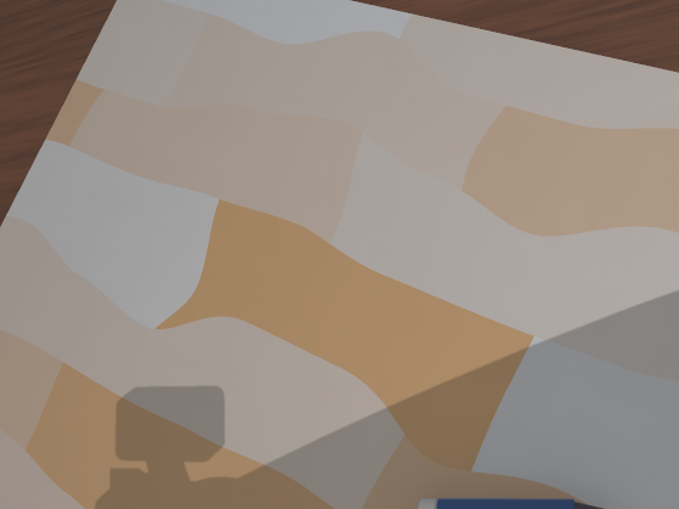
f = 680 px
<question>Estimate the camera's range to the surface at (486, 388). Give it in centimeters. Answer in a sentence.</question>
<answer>In this image, the depth of the surface at (486, 388) is roughly 31.3 centimeters.</answer>
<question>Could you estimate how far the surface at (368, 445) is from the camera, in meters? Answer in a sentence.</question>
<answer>The depth of the surface at (368, 445) is 0.325 meters.</answer>
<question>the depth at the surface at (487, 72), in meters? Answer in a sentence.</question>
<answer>Along the camera's viewing axis, the surface at (487, 72) is 0.354 meters out.</answer>
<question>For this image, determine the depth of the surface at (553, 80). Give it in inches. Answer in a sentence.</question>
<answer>The depth of the surface at (553, 80) is 13.4 inches.</answer>
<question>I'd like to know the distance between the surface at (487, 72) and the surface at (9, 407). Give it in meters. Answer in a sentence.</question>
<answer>The segment joining the surface at (487, 72) and the surface at (9, 407) has a length of 0.333 meters.</answer>
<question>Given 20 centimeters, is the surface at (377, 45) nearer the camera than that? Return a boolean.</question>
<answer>False</answer>
